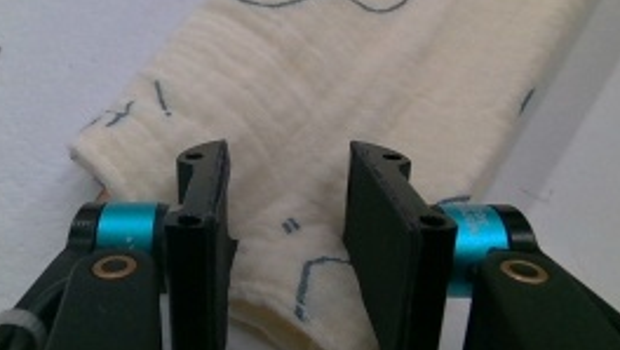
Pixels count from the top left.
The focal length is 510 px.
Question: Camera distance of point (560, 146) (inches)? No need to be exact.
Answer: Approx. 5 inches.

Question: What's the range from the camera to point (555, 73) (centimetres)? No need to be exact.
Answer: Approx. 14 centimetres.

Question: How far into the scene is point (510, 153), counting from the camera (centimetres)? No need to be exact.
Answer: Approx. 13 centimetres.

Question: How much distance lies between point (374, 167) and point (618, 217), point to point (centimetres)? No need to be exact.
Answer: Approx. 8 centimetres.

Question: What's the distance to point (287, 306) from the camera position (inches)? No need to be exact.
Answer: Approx. 3 inches.

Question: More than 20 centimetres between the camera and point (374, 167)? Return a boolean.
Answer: False

